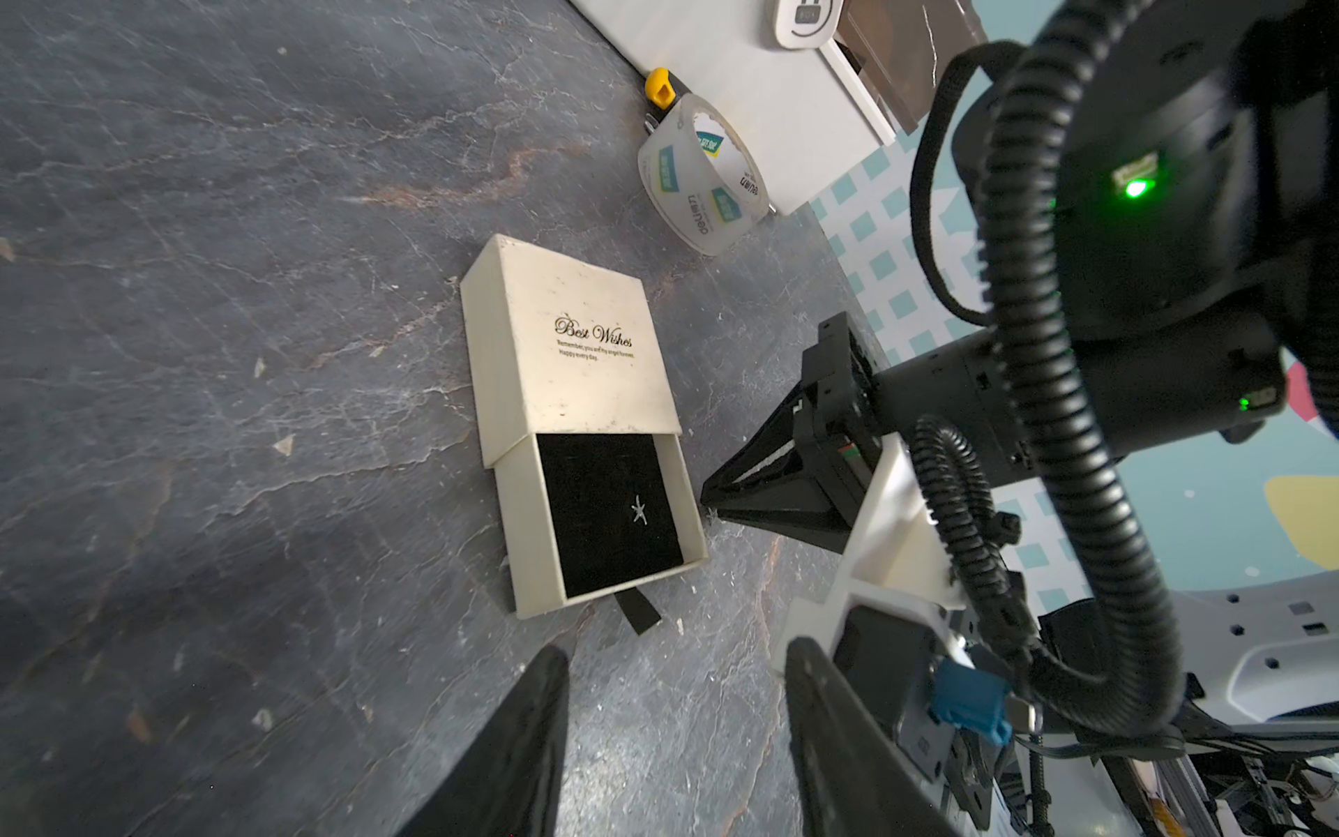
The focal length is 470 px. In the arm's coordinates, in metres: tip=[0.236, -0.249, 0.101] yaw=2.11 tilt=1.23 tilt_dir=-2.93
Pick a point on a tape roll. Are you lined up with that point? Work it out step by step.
Tape roll: at (699, 172)
Where the gripper would land if it went straight down: (484, 707)
Gap right in the picture: about 0.061 m
Gap up in the picture: about 0.308 m
Picture right, in the arm's axes = (cos(yaw), sin(yaw)) = (cos(2.11), sin(2.11)) = (-0.513, 0.858)
Picture up, in the arm's axes = (-sin(yaw), cos(yaw)) = (-0.858, -0.513)
Move = gap right * picture right + gap up * picture up = 0.061 * (-0.513, 0.858) + 0.308 * (-0.858, -0.513) = (-0.296, -0.106) m
Goal = tip + move = (0.236, -0.249) + (-0.296, -0.106) = (-0.060, -0.355) m
Length of the move = sqrt((-0.296)^2 + (-0.106)^2) = 0.314 m
Lined up (within 0.02 m)? 0.314 >= 0.02, so no
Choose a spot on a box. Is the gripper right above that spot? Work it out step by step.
Box: at (574, 402)
Where the gripper would land if it went straight down: (484, 707)
Gap right in the picture: about -0.004 m
Gap up in the picture: about 0.090 m
Picture right, in the arm's axes = (cos(yaw), sin(yaw)) = (cos(2.11), sin(2.11)) = (-0.513, 0.858)
Picture up, in the arm's axes = (-sin(yaw), cos(yaw)) = (-0.858, -0.513)
Move = gap right * picture right + gap up * picture up = -0.004 * (-0.513, 0.858) + 0.090 * (-0.858, -0.513) = (-0.075, -0.050) m
Goal = tip + move = (0.236, -0.249) + (-0.075, -0.050) = (0.161, -0.299) m
Length of the move = sqrt((-0.075)^2 + (-0.050)^2) = 0.090 m
Lined up (within 0.02 m)? 0.090 >= 0.02, so no
